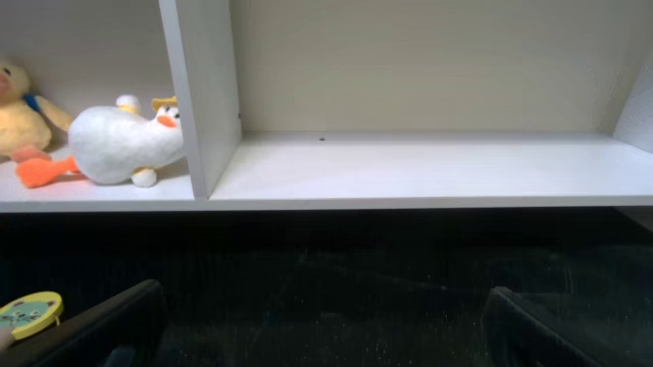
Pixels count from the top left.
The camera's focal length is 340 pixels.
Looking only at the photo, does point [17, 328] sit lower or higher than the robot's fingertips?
lower
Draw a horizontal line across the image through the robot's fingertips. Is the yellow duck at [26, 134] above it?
yes
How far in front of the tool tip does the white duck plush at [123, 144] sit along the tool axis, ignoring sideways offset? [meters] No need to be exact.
0.22 m
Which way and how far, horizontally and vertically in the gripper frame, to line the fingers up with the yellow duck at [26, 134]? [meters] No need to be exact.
0.34 m to the left, 0.05 m down
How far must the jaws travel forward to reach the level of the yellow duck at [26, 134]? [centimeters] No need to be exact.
28 cm
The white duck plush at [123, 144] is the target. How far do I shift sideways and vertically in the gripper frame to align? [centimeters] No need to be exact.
19 cm to the left, 4 cm down
